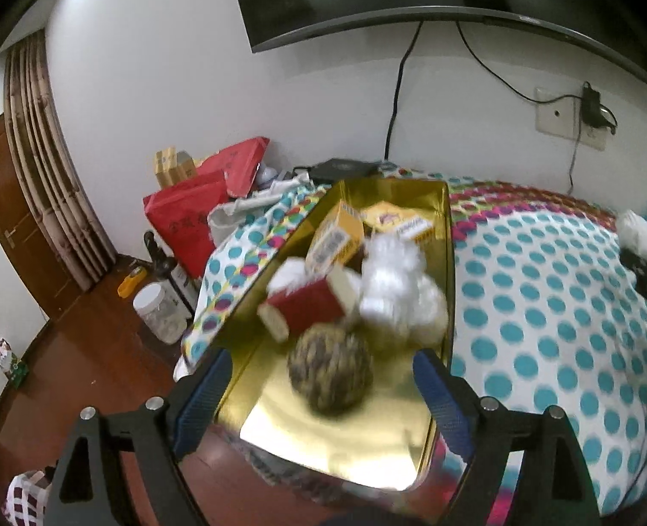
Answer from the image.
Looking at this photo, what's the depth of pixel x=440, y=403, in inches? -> 3.0 in
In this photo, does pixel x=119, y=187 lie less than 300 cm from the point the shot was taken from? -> yep
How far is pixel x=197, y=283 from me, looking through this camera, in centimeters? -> 48.2 cm
